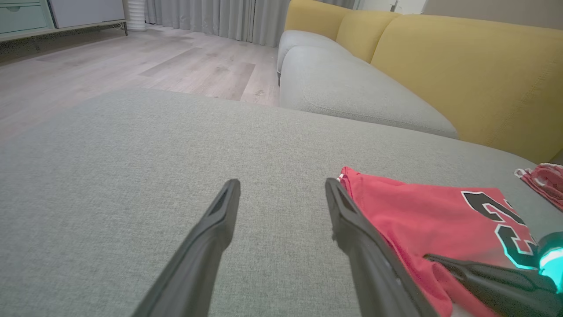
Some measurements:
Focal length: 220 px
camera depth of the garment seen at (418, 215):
0.215m
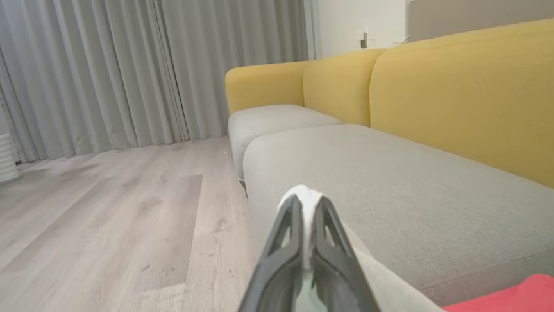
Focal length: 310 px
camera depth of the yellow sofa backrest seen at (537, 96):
0.630m
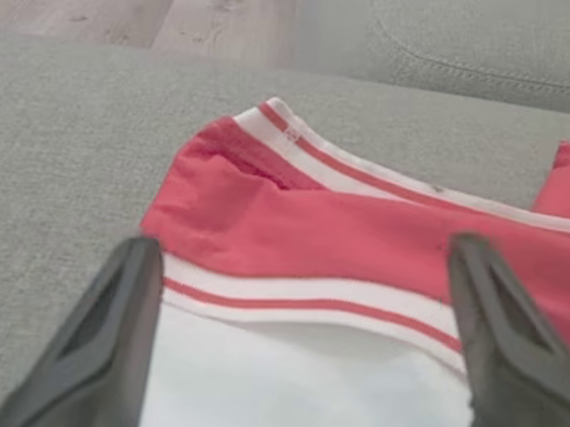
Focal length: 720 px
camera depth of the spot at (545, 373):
0.080m
